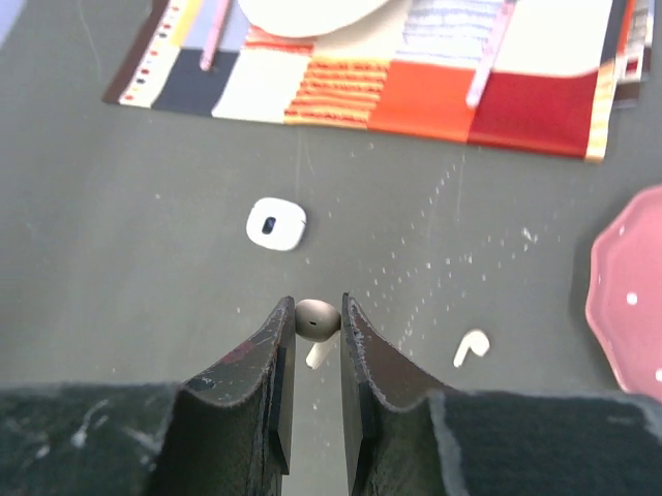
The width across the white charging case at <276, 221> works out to 54 mm.
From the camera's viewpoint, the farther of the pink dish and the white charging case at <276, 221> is the white charging case.
